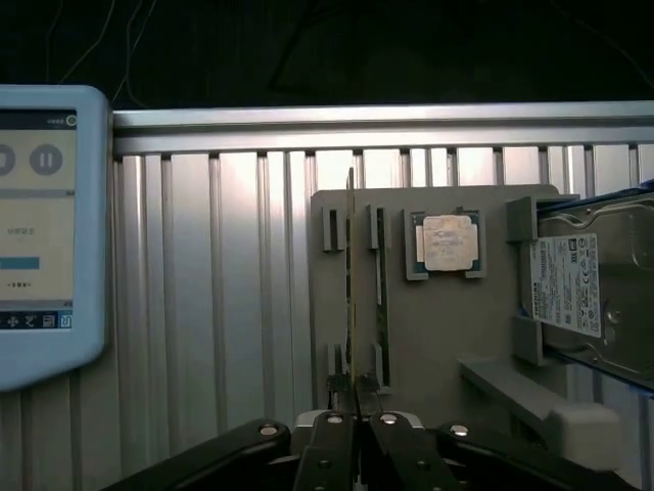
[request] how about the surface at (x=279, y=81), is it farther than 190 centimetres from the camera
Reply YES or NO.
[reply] NO.
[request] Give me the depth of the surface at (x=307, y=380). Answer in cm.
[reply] Around 33.1 centimetres.
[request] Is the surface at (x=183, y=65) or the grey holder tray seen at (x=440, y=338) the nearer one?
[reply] The grey holder tray seen at (x=440, y=338).
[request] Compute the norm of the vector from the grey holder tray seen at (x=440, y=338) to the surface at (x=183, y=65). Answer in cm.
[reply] Around 115.8 centimetres.
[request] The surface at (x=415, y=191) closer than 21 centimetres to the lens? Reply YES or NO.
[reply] NO.
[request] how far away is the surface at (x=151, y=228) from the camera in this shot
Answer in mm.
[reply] Around 332 millimetres.
